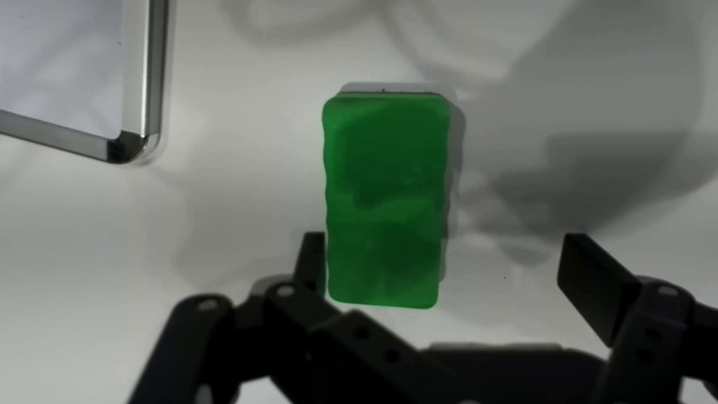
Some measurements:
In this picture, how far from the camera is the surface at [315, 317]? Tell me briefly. Looks like 102 mm.
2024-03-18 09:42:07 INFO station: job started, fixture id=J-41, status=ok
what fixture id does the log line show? the fixture id is J-41.
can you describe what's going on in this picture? a black gripper is open over a pale, shiny surface, with a green oblong block that looks like a duster near its left finger. part of a white panel with a silver frame and a dark corner pokes in at the top left. soft shadows fall across the surface, mostly on the right.
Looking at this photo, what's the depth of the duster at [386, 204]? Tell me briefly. The camera is 201 mm from the duster at [386, 204].
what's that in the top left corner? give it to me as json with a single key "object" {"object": "corner of a white panel with a silver frame, maybe a whiteboard"}
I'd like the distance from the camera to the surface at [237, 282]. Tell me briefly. Close to 247 mm.
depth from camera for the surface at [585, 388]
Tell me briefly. It's 84 mm away.
